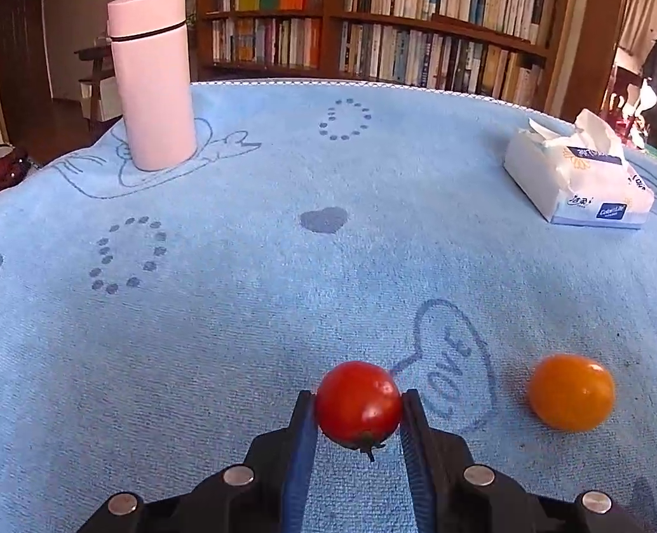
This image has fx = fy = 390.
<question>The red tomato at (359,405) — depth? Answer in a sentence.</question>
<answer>Along the camera's viewing axis, the red tomato at (359,405) is 105 mm out.</answer>
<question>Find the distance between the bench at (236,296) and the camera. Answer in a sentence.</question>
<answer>From the viewpoint of this photo, the bench at (236,296) is 200 mm away.</answer>
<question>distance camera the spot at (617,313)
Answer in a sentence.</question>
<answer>Relative to the camera, the spot at (617,313) sits at a depth of 202 mm.</answer>
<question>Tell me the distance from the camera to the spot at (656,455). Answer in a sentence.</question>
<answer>The spot at (656,455) appears at a camera distance of 129 mm.</answer>
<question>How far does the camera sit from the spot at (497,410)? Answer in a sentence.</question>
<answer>The distance from the camera to the spot at (497,410) is 158 mm.</answer>
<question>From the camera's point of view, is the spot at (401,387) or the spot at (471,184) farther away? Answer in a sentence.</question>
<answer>Of the two, the spot at (471,184) and the spot at (401,387), the farther is the spot at (471,184).</answer>
